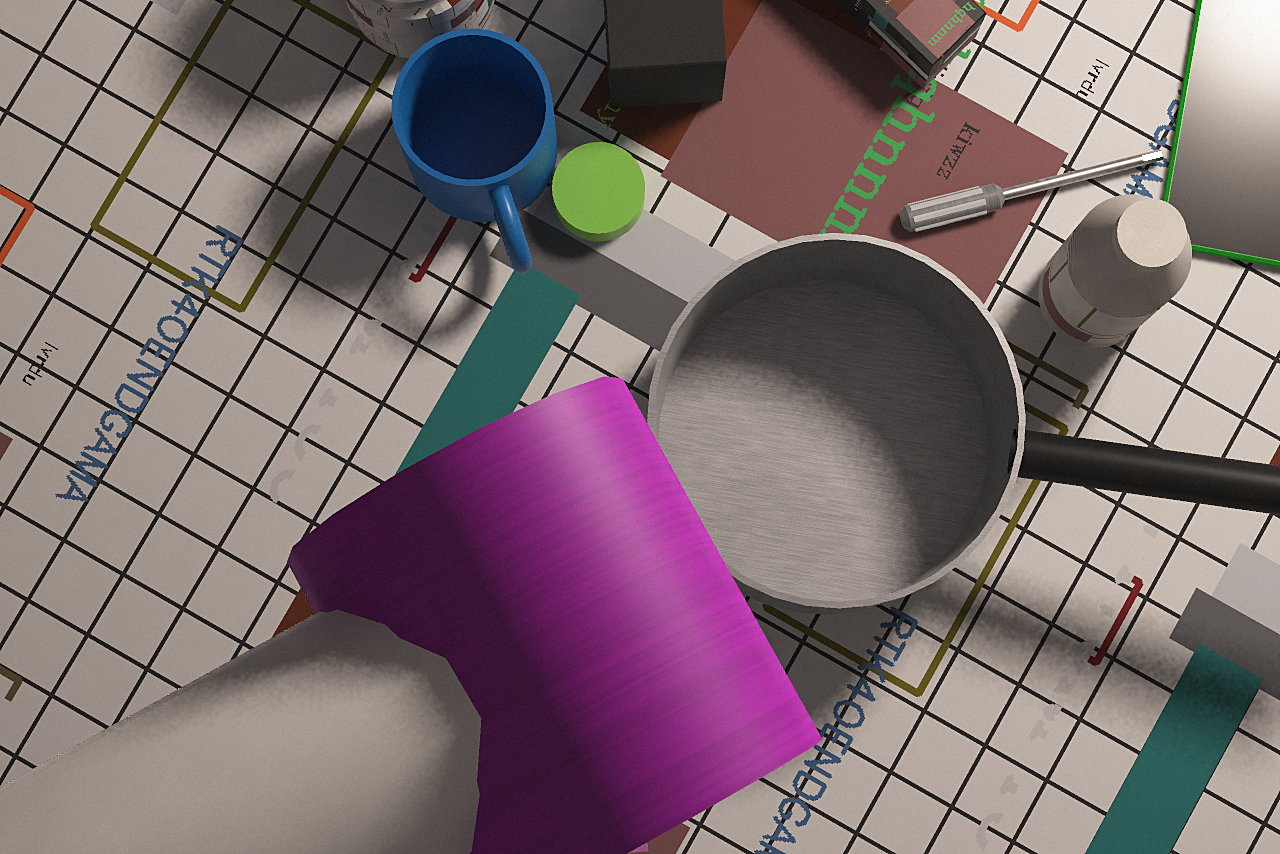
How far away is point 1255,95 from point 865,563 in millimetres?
298

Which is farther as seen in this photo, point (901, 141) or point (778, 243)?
point (901, 141)

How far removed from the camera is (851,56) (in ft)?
4.481

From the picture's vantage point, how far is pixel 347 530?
70.1cm

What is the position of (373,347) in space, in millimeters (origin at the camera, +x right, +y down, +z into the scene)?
(-129, -39, 1348)

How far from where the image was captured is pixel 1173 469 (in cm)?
123.3

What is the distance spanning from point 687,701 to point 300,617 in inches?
26.10

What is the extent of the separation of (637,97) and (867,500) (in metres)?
0.224

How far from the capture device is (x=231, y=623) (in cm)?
133.1

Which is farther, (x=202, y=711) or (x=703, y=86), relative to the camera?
(x=703, y=86)

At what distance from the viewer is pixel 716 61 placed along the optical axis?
50.70 inches

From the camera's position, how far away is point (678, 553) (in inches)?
28.01

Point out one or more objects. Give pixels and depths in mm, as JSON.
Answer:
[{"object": "mug", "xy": [478, 130], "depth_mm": 1357}, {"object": "bottle", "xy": [1115, 270], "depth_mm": 1221}]

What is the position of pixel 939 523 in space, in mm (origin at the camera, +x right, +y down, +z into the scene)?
(144, 46, 1334)

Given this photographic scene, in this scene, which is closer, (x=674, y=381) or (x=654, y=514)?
(x=654, y=514)

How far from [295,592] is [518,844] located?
656mm

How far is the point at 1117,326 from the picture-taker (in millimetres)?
1282

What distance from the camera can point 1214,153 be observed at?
135.2 cm
